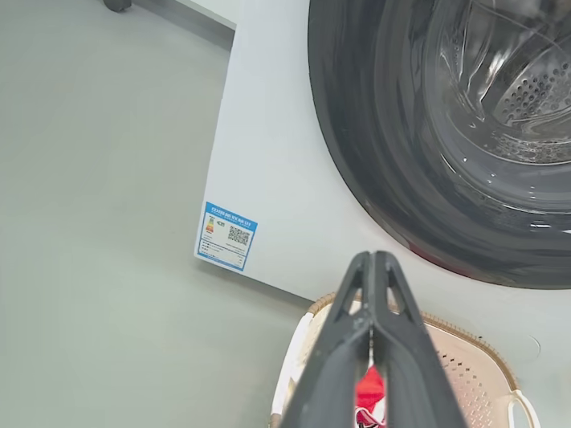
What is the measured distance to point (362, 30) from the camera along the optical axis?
1.129 ft

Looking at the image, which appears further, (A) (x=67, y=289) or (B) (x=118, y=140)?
(B) (x=118, y=140)

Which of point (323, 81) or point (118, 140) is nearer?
point (323, 81)

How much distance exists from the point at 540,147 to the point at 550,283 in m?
0.17

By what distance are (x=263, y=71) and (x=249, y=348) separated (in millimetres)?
376

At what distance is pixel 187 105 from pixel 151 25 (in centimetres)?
35.6

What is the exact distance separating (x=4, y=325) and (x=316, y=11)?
50.5 cm

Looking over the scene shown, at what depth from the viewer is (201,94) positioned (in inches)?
39.45

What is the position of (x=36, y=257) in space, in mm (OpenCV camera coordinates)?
(-335, 61, 601)

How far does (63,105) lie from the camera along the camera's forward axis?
835mm

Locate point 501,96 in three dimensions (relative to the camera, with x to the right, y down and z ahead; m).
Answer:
(0.220, -0.123, 0.379)

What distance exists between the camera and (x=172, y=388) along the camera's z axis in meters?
0.52

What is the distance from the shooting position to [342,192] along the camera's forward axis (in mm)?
466

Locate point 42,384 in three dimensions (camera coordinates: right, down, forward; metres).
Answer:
(-0.275, 0.195, 0.484)

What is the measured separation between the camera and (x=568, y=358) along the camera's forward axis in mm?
542

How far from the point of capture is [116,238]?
658mm

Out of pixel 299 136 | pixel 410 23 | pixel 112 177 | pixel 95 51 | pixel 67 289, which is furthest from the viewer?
pixel 95 51

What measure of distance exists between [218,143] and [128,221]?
0.28m

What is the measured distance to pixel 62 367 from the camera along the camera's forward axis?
0.50 m

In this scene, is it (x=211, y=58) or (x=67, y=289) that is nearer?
(x=67, y=289)

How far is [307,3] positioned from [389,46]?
0.08 meters

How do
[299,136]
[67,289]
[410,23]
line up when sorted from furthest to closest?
1. [67,289]
2. [299,136]
3. [410,23]

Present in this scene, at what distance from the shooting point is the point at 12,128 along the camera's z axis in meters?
0.76
